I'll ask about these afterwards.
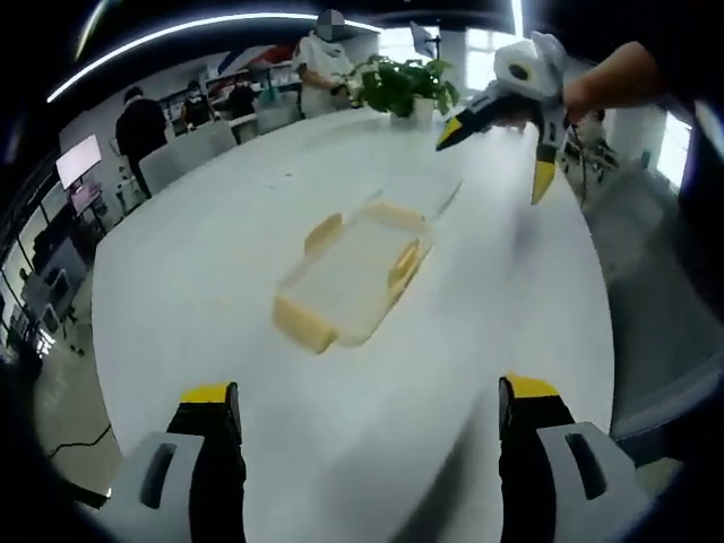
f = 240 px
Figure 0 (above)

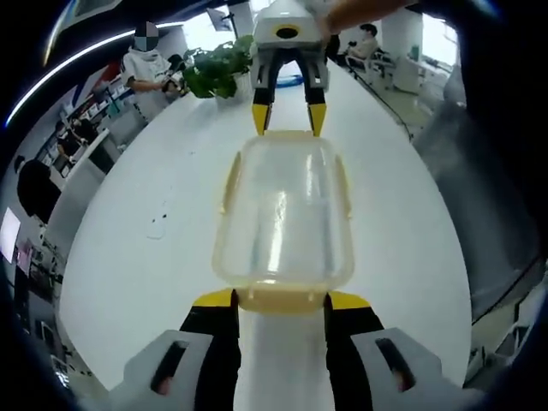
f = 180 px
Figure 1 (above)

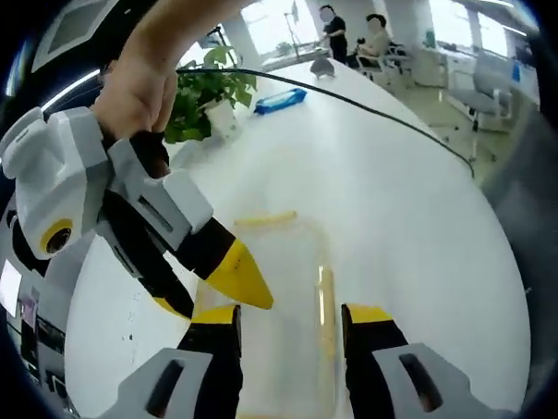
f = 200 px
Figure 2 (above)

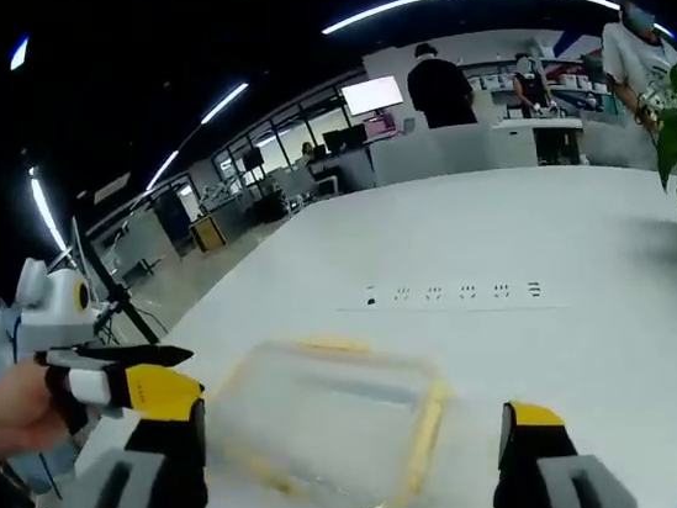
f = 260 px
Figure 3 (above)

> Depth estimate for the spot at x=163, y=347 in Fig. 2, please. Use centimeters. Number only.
19.1
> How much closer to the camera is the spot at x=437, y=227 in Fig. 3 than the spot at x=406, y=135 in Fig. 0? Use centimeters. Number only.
17.8
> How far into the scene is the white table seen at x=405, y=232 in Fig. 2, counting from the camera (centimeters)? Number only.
19.6
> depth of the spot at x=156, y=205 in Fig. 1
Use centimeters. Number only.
36.1
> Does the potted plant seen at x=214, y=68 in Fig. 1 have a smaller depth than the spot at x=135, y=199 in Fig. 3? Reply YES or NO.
YES
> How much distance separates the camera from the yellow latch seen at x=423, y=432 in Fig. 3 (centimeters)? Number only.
16.2
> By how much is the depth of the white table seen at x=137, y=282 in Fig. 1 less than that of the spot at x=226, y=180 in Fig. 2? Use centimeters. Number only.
14.0
